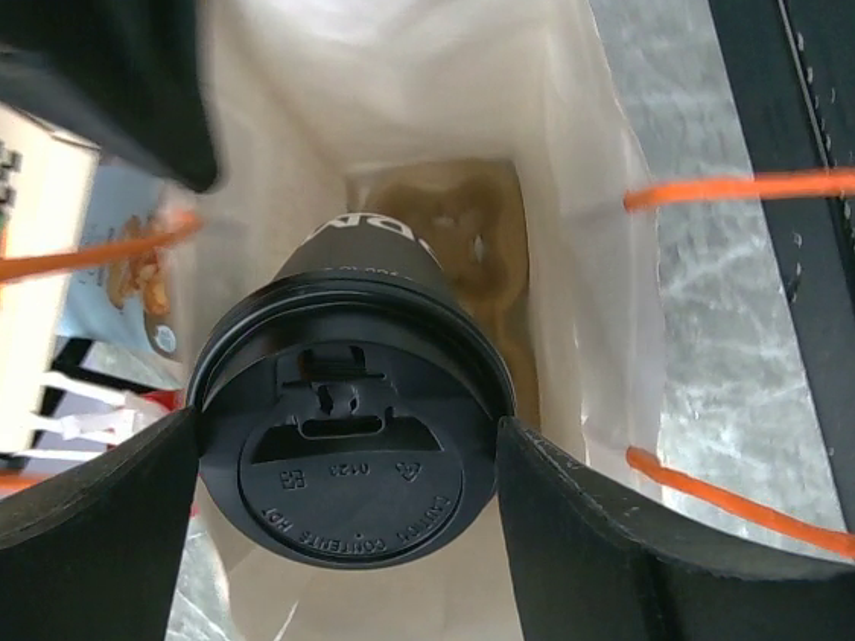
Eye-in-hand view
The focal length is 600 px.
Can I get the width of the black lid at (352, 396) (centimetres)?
7.6 centimeters
